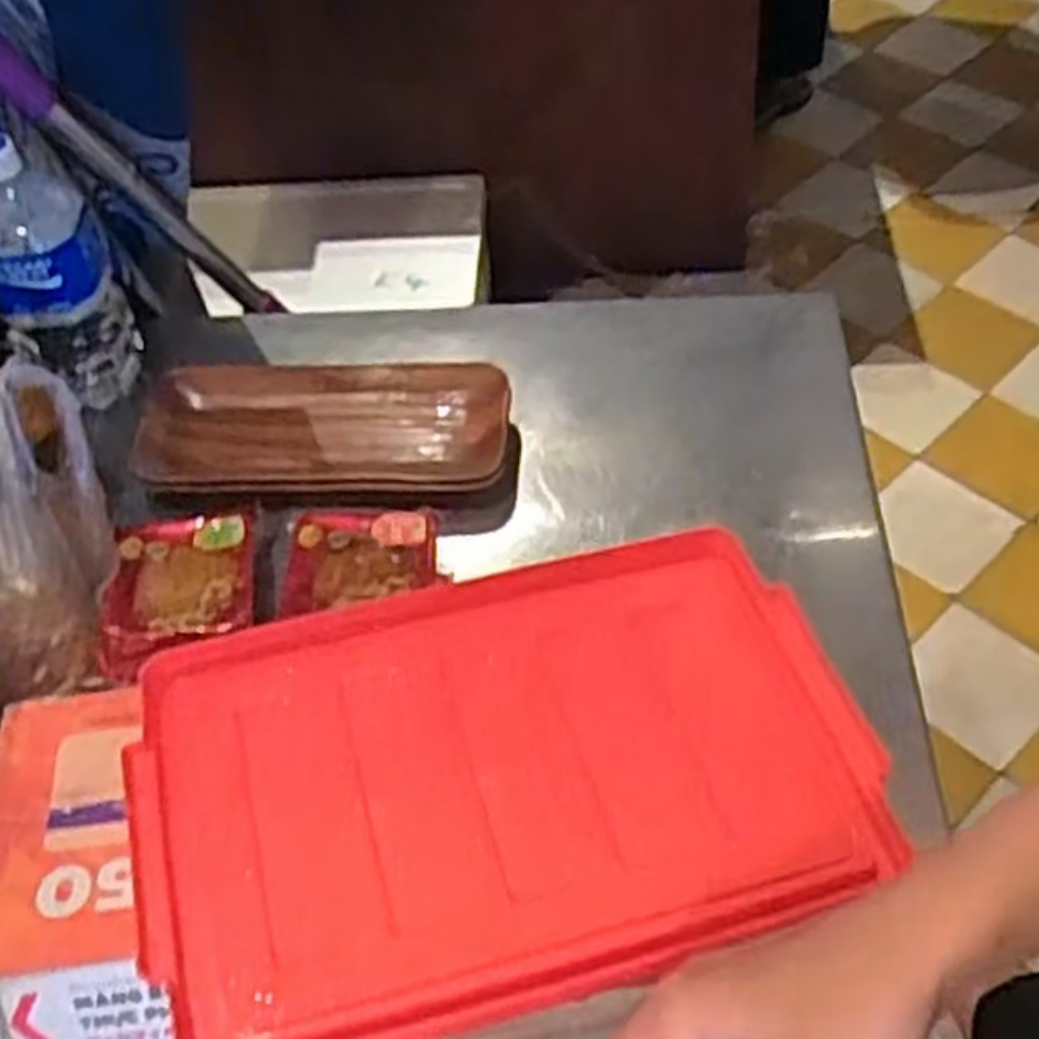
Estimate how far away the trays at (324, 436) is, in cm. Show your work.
Opposite edges: (132, 444), (518, 441)
Real size ≈ 28.2 cm
Size in pixels = √((518 - 132)² + (444 - 441)²) = 386 px
Focal length ≈ 1220 px
Depth = focal length · real size / size in pixels = 1220 · 28.2 / 386 = 89.1 cm
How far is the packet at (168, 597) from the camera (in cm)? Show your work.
Opposite edges: (132, 527), (132, 681)
Real size ≈ 10.0 cm
Size in pixels = 681 - 527 = 154 px
Depth = focal length · real size / size in pixels = 1220 · 10.0 / 154 = 79.2 cm
